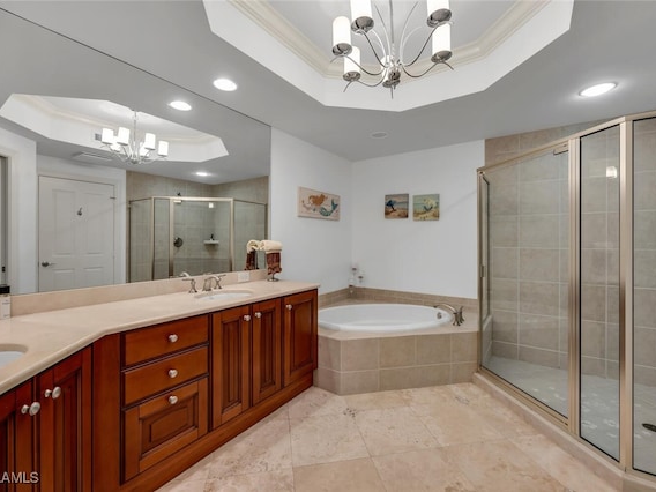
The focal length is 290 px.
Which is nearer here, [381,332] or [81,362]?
[81,362]

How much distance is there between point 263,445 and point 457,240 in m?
2.70

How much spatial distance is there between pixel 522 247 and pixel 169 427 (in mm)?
3179

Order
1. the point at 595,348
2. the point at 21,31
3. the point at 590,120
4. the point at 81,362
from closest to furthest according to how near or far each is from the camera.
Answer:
the point at 81,362 < the point at 21,31 < the point at 595,348 < the point at 590,120

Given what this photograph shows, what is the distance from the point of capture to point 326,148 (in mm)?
3429

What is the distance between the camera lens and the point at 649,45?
166cm

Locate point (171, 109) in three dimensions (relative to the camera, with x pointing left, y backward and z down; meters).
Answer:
(1.08, -2.04, -0.95)

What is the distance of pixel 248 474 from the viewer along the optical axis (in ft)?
5.10

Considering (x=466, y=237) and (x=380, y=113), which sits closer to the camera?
(x=380, y=113)

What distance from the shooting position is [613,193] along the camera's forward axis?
1930mm

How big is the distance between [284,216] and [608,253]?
2.60 metres

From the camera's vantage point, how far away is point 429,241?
3.47 meters

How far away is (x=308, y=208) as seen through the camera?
3.23 metres

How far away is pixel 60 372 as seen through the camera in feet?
3.30

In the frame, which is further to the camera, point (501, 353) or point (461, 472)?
point (501, 353)

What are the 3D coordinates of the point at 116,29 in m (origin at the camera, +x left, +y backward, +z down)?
(1.08, -1.50, -1.11)

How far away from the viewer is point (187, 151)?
218cm

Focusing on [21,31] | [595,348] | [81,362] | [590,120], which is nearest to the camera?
[81,362]

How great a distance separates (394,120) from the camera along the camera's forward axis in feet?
8.72

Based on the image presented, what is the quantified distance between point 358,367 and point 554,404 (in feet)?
4.50

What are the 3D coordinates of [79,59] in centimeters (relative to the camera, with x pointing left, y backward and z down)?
(139, -164, -104)

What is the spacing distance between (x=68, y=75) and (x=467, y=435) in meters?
3.23

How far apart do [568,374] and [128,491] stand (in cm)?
254
